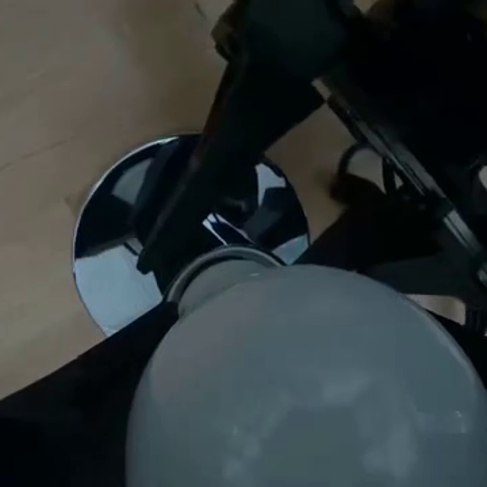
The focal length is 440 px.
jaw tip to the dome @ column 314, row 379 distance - 51mm
